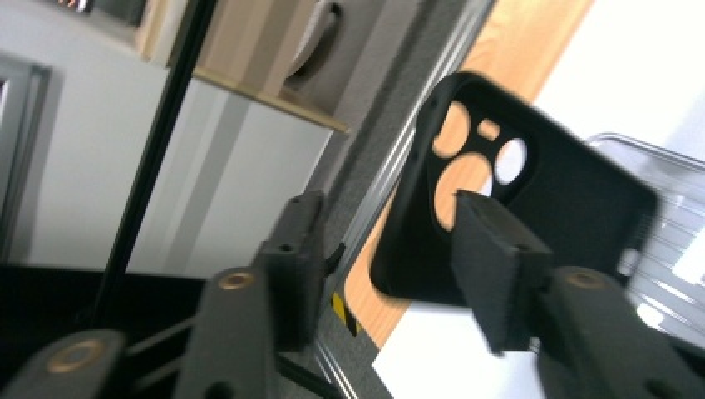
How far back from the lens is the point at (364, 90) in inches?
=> Close to 56 in.
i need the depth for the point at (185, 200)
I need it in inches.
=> Roughly 48 in.
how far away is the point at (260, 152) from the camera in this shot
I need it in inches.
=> I'd say 50 in.
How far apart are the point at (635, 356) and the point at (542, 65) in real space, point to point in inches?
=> Roughly 11 in.
